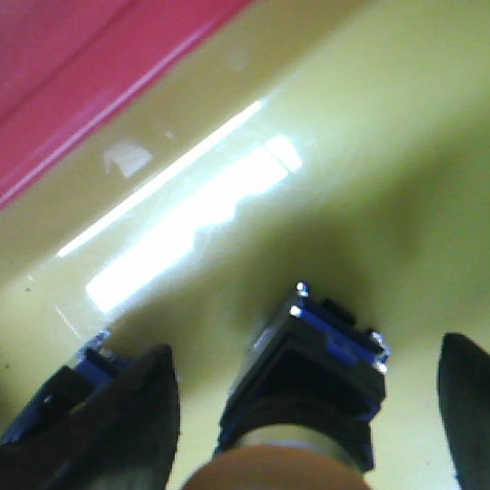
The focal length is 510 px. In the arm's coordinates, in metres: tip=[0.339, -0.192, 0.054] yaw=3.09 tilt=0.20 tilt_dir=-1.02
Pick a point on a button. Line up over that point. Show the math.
Button: pixel (320, 361)
Where the gripper would land: (315, 380)
Offset right in the image ≈ 0.001 m
Offset up in the image ≈ 0.003 m
Image right, in the arm's axes = (cos(yaw), sin(yaw)) = (cos(3.09), sin(3.09)) = (-0.999, 0.052)
Image up, in the arm's axes = (-sin(yaw), cos(yaw)) = (-0.052, -0.999)
Move = offset right × image right + offset up × image up = 0.001 × (-0.999, 0.052) + 0.003 × (-0.052, -0.999) = (-0.001, -0.003) m
New position = tip + move = (0.339, -0.192) + (-0.001, -0.003) = (0.338, -0.195) m
Distance to move = √((-0.001)² + (-0.003)²) = 0.003 m
Lined up before moving (within 0.02 m)? 0.003 < 0.02, so yes
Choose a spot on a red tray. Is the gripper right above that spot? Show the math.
Red tray: pixel (44, 85)
Where the gripper would land: (315, 380)
Offset right in the image ≈ -0.077 m
Offset up in the image ≈ 0.069 m
Image right, in the arm's axes = (cos(yaw), sin(yaw)) = (cos(3.09), sin(3.09)) = (-0.999, 0.052)
Image up, in the arm's axes = (-sin(yaw), cos(yaw)) = (-0.052, -0.999)
Move = offset right × image right + offset up × image up = -0.077 × (-0.999, 0.052) + 0.069 × (-0.052, -0.999) = (0.073, -0.073) m
New position = tip + move = (0.339, -0.192) + (0.073, -0.073) = (0.412, -0.265) m
Distance to move = √(0.073² + (-0.073)²) = 0.103 m
Lined up (within 0.02 m)? 0.103 ≥ 0.02, so no
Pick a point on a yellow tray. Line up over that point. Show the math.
Yellow tray: pixel (473, 188)
Where the gripper would land: (315, 380)
Offset right in the image ≈ 0.040 m
Offset up in the image ≈ 0.039 m
Image right, in the arm's axes = (cos(yaw), sin(yaw)) = (cos(3.09), sin(3.09)) = (-0.999, 0.052)
Image up, in the arm's axes = (-sin(yaw), cos(yaw)) = (-0.052, -0.999)
Move = offset right × image right + offset up × image up = 0.040 × (-0.999, 0.052) + 0.039 × (-0.052, -0.999) = (-0.042, -0.037) m
New position = tip + move = (0.339, -0.192) + (-0.042, -0.037) = (0.297, -0.229) m
Distance to move = √((-0.042)² + (-0.037)²) = 0.056 m
Lined up before moving (within 0.02 m)? 0.056 ≥ 0.02, so no
